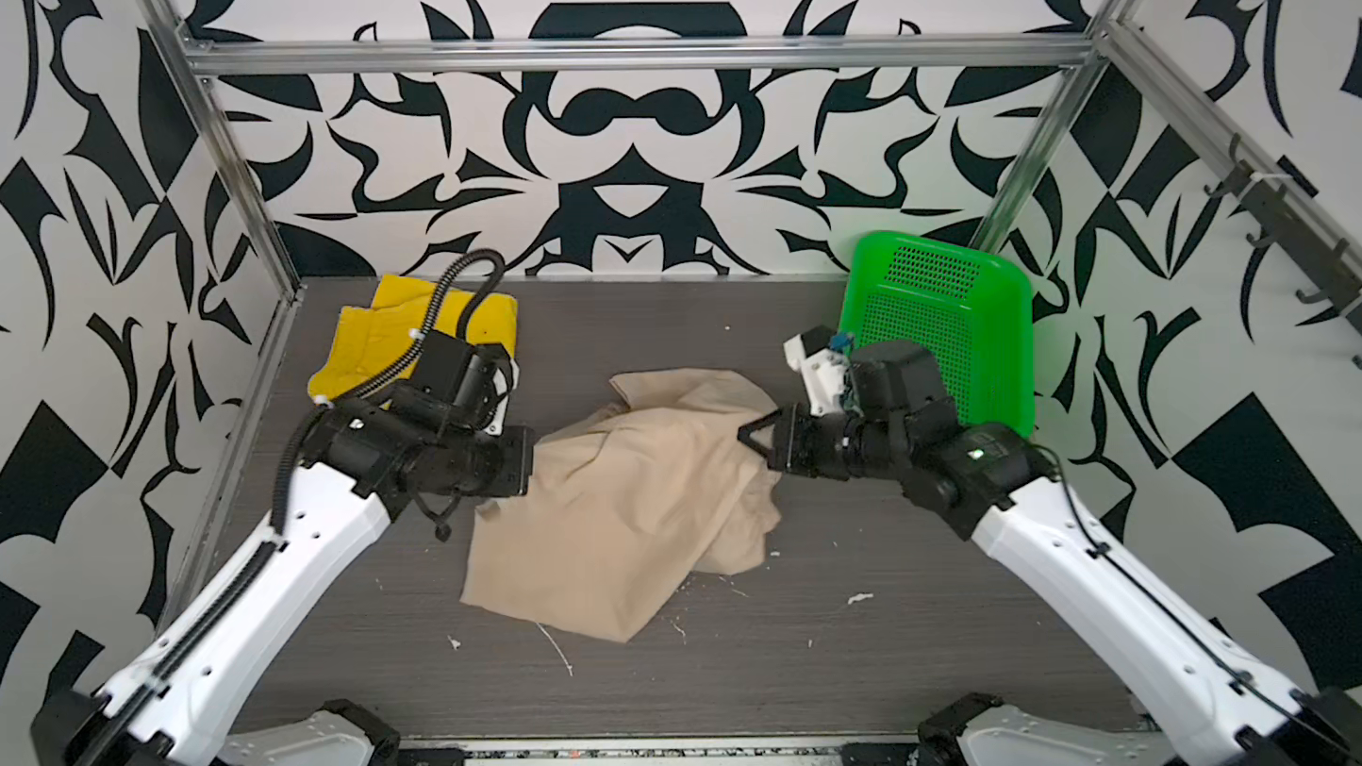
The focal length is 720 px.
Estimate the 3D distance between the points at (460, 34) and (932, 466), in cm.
78.9
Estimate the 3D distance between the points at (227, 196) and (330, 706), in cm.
79.4
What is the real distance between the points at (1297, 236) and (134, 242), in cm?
123.9
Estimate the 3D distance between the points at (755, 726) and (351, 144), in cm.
96.5
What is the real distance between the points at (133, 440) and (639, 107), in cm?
80.4
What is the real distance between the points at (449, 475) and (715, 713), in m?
0.452
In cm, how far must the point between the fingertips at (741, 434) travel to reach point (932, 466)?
24.3
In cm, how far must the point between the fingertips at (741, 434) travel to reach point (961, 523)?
26.2
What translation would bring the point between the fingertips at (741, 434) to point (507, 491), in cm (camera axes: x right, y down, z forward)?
-23.7, 3.9, -11.0
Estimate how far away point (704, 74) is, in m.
1.014
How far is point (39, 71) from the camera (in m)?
0.728
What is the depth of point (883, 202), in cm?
117.9
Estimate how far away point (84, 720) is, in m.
0.388
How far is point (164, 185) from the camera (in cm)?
95.0
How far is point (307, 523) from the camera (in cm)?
46.2
